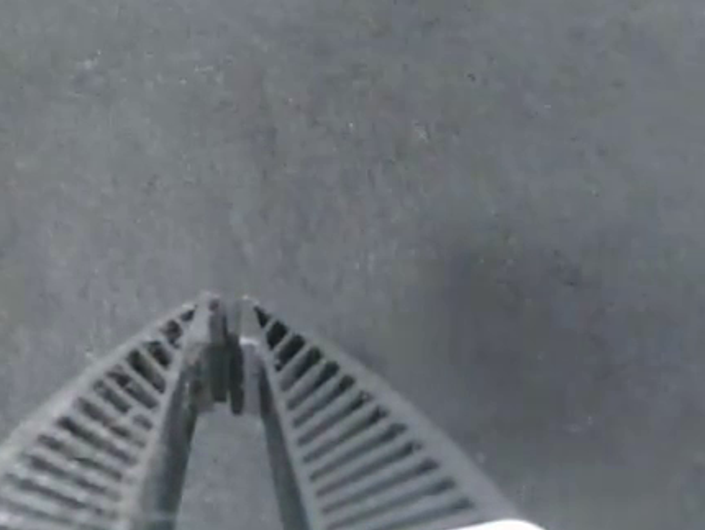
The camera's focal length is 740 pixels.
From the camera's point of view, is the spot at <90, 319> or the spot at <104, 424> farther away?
The spot at <90, 319> is more distant.
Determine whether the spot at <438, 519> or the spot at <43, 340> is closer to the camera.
The spot at <438, 519> is nearer the lens.
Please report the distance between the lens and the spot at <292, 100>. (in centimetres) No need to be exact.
Looks like 18 cm.
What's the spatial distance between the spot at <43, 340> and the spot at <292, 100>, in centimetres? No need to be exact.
About 8 cm.
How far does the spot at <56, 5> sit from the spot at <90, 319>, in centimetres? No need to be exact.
approx 8 cm
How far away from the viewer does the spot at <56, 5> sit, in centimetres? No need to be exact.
That's 18 cm.
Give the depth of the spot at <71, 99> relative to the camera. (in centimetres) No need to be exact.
The depth is 18 cm.
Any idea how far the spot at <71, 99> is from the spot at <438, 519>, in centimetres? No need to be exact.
Around 14 cm, point to point.
